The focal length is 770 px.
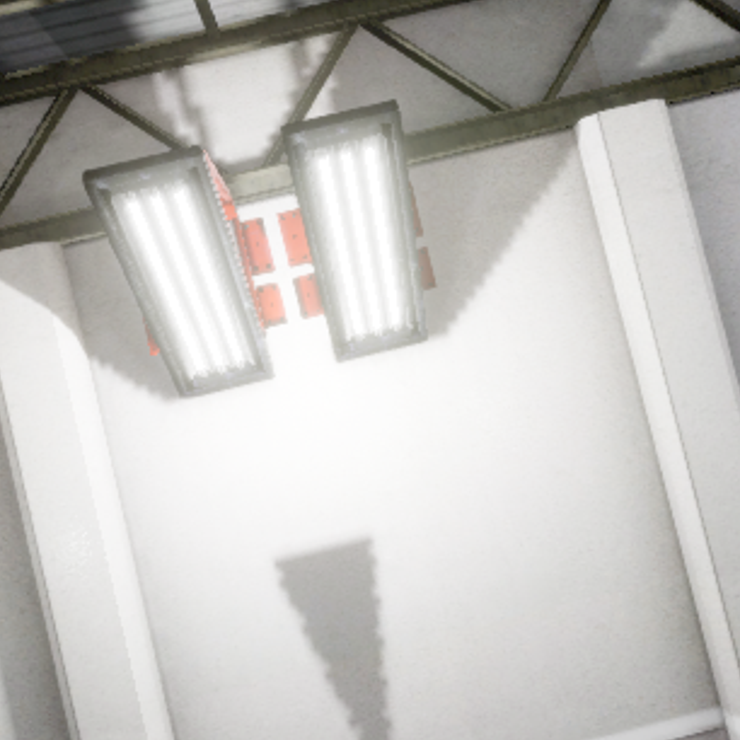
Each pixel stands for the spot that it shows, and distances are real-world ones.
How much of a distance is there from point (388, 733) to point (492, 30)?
465 cm

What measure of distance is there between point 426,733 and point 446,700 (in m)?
0.24

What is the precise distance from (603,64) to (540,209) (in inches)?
43.1

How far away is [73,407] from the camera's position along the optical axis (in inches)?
186

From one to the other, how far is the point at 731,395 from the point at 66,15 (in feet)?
15.2

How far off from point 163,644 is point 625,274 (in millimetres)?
3761

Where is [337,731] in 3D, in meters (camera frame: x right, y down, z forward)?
(-0.21, 2.29, 5.01)

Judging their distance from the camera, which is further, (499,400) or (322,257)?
(499,400)

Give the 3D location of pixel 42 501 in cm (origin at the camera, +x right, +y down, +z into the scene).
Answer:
(-200, 79, 472)

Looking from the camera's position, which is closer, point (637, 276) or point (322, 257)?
point (322, 257)

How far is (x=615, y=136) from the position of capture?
16.0ft

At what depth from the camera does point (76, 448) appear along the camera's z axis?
4.73 m

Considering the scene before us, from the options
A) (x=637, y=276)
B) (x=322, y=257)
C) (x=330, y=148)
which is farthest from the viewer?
(x=637, y=276)

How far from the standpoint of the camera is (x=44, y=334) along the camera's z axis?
4.72 meters

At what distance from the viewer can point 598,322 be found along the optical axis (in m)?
5.09

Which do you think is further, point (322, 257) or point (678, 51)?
point (678, 51)

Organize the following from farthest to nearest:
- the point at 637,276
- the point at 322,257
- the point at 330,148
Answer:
the point at 637,276 → the point at 322,257 → the point at 330,148

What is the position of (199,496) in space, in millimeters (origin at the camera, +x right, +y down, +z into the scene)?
(-1100, 806, 4987)

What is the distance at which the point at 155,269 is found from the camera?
419 centimetres

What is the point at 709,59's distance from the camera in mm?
5187

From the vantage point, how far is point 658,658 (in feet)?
16.7

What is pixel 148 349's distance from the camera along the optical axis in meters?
4.98

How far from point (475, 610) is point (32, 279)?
137 inches
